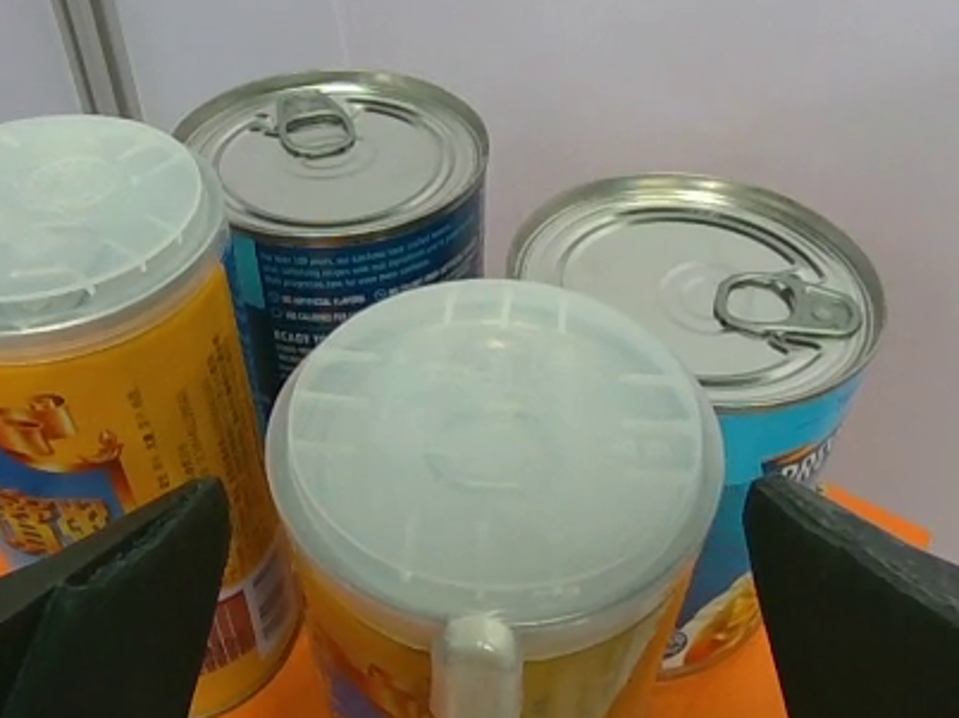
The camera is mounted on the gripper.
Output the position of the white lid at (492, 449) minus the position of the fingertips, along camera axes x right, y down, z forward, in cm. (0.1, -0.9, -2.5)
